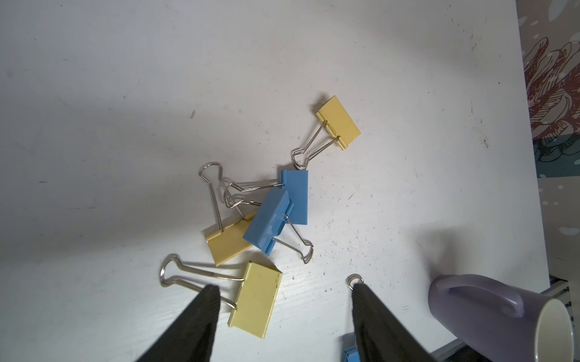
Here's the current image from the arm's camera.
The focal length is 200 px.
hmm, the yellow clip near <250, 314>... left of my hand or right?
left
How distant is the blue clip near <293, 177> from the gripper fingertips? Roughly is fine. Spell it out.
five inches
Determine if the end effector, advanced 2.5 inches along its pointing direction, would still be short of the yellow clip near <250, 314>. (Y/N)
N
